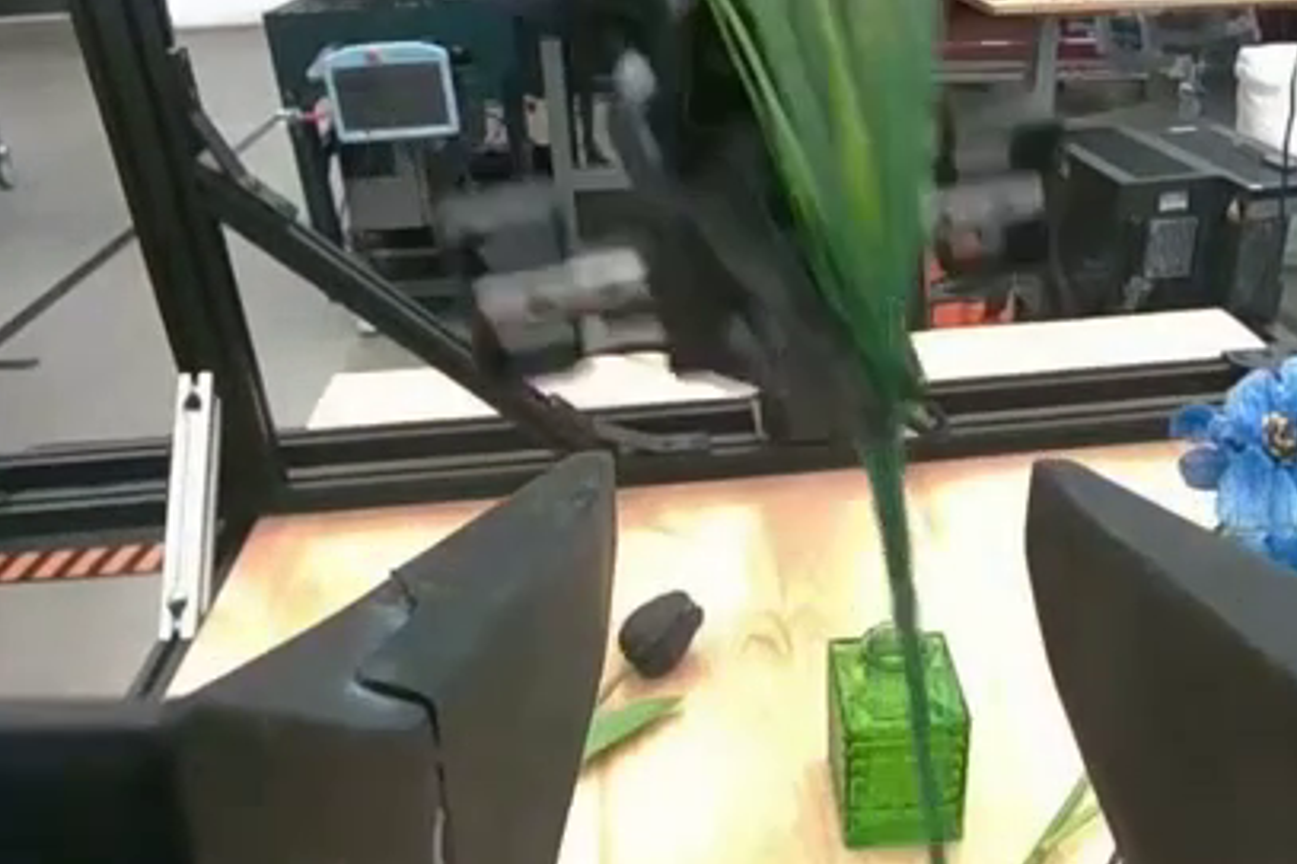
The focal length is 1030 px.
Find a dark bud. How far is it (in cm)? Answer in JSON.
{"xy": [658, 629], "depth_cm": 51.8}
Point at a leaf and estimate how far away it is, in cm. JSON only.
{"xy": [623, 722], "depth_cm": 49.3}
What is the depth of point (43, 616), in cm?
182.0
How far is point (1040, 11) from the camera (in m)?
2.875
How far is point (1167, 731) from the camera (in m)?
0.078
